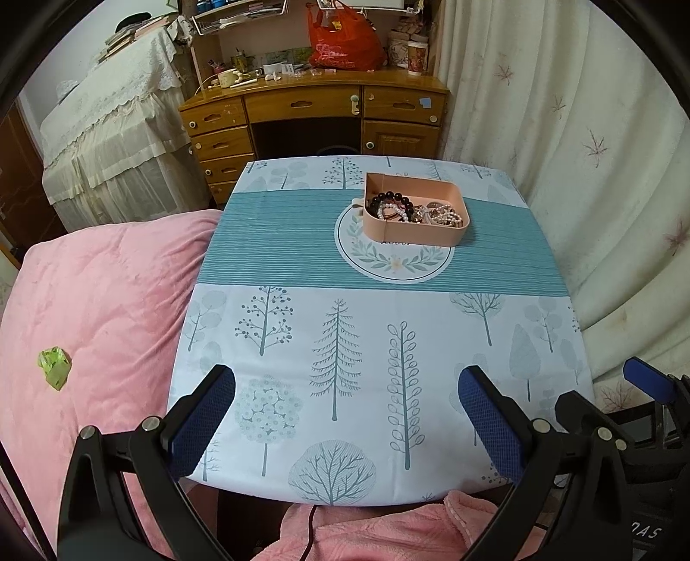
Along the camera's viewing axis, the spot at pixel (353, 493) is 0.241 meters out.
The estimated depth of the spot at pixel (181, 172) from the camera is 1.101 meters.
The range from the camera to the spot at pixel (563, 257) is 0.389 meters.
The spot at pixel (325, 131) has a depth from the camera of 1.051 meters.
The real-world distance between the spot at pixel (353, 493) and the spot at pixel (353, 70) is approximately 1.381 meters.
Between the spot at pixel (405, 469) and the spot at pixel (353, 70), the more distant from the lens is the spot at pixel (353, 70).
